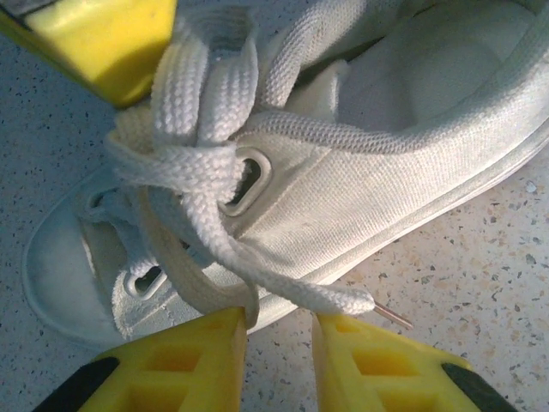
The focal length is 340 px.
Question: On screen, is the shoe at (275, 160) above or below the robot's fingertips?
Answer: In the image, the shoe at (275, 160) is above the robot's fingertips.

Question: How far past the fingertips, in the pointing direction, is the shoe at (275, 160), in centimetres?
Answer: Close to 1.2 centimetres.

